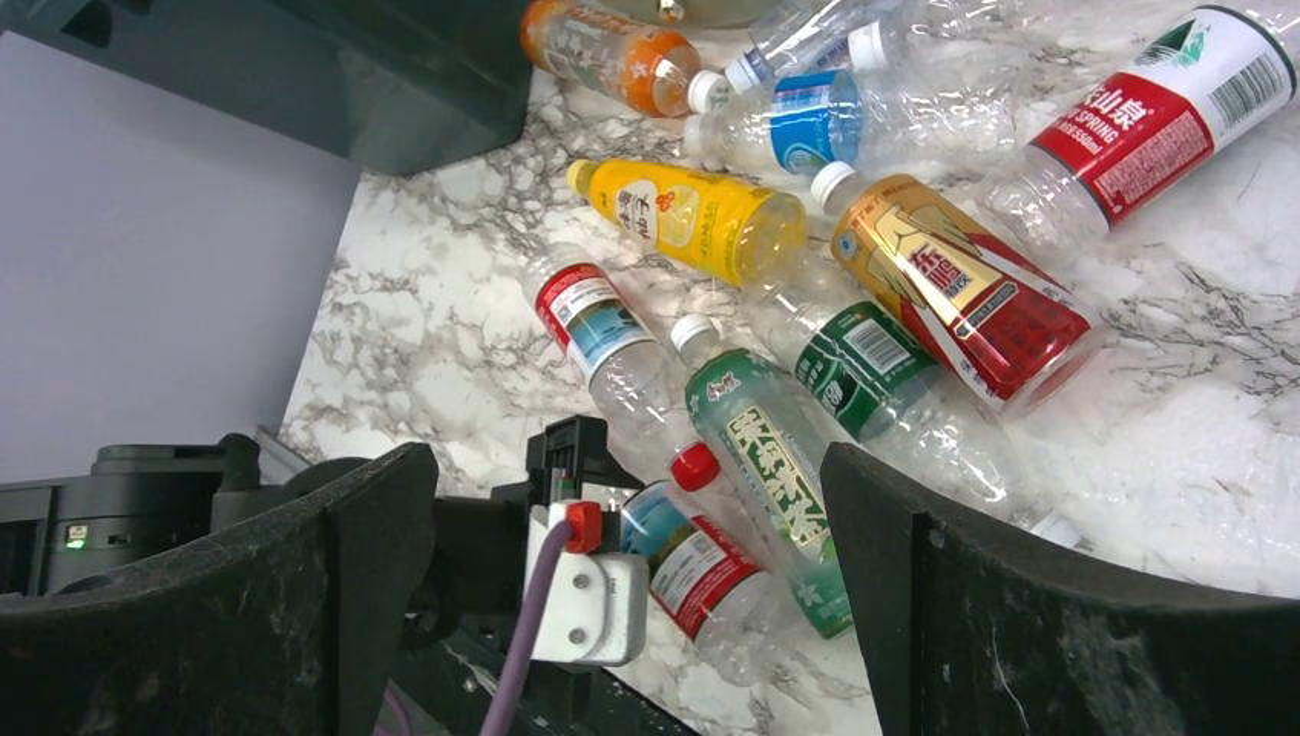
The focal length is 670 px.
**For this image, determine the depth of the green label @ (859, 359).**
~365 millimeters

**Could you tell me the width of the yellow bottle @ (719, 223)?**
~58 millimeters

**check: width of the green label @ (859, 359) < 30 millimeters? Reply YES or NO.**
NO

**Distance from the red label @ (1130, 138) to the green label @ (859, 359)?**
~163 millimeters

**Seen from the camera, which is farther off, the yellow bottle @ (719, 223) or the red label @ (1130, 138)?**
the yellow bottle

